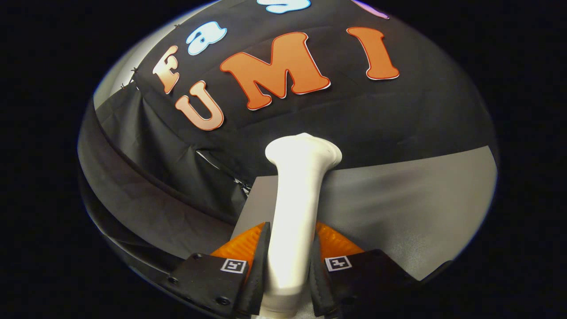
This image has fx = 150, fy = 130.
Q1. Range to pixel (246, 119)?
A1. 0.569 m

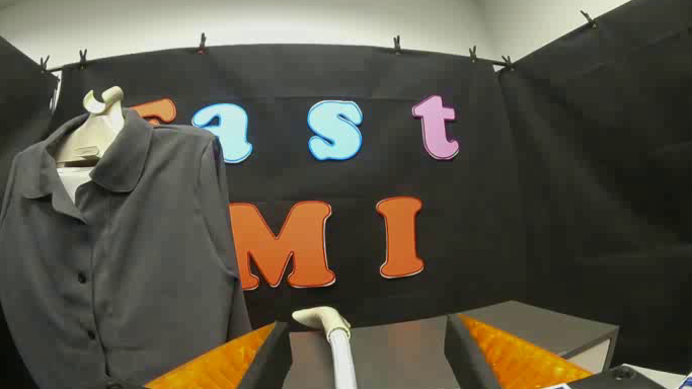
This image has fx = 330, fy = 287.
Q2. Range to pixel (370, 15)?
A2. 1.713 m

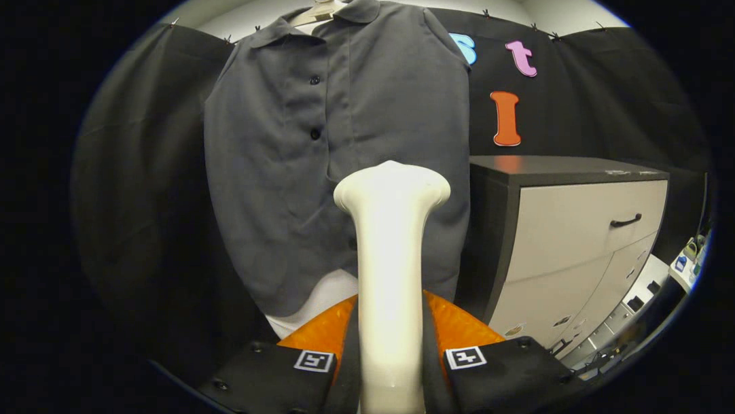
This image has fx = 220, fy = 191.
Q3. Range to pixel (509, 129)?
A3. 0.864 m

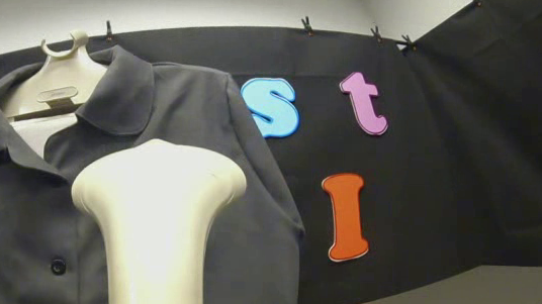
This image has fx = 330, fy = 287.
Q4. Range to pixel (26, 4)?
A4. 1.391 m

